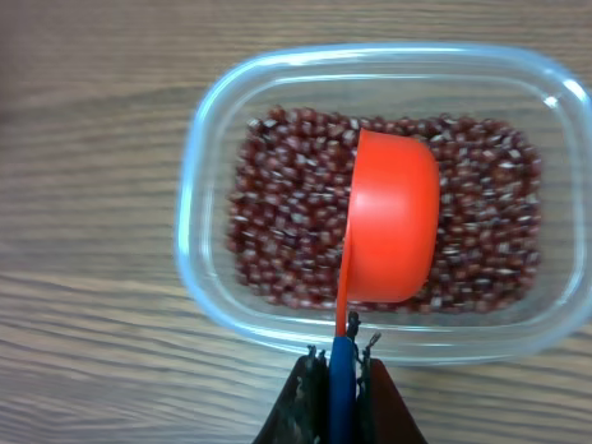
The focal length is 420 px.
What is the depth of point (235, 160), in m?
0.182
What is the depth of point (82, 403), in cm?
22.3
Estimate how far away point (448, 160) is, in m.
0.195
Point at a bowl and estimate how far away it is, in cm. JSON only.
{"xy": [415, 81], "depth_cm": 16.9}
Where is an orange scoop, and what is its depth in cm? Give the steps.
Location: (389, 240)
Edges: (346, 232), (435, 243)
Apparent size = √((435 − 346)² + (243 − 232)²) = 90 px
Real size ≈ 2.8 cm
Depth = focal length × real size / apparent size = 420 × 2.8 / 90 = 13.1 cm
